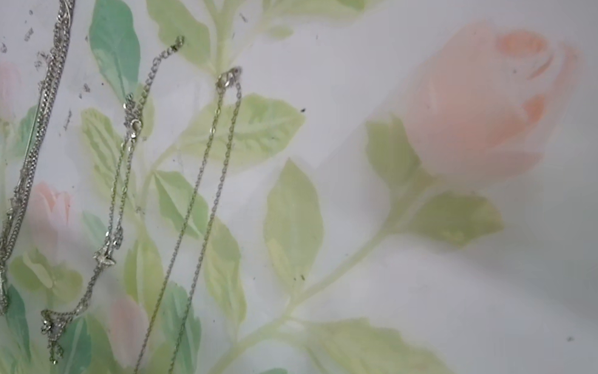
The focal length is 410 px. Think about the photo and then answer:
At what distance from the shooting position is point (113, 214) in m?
0.207

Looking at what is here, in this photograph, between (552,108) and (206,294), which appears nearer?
(552,108)

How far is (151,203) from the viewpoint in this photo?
19.8 cm

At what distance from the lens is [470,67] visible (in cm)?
14.5

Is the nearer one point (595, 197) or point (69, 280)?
point (595, 197)

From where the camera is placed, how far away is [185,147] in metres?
0.187

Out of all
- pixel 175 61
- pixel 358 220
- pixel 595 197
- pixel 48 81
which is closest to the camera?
pixel 595 197

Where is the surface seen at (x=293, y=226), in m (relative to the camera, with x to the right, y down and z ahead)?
(-0.004, 0.016, 0.173)

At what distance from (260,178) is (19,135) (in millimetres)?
164

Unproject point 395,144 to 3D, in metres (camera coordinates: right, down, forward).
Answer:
(0.034, -0.014, 0.156)

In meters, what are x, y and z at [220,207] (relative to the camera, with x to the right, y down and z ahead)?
(-0.037, 0.009, 0.184)

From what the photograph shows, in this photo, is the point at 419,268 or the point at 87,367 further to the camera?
the point at 87,367

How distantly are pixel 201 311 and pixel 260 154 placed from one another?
7.9 centimetres

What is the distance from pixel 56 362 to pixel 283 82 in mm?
215

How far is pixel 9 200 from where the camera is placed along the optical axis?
0.761 feet

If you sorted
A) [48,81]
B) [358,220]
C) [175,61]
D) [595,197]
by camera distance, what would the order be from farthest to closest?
[48,81] → [175,61] → [358,220] → [595,197]

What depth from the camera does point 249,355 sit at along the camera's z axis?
18.7 centimetres

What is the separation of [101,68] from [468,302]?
0.192 metres

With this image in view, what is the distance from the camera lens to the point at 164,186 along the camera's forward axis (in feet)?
0.634

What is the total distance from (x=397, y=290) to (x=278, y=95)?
85 millimetres

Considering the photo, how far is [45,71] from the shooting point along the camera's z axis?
0.699ft

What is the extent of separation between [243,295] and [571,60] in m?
0.143

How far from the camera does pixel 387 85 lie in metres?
0.155
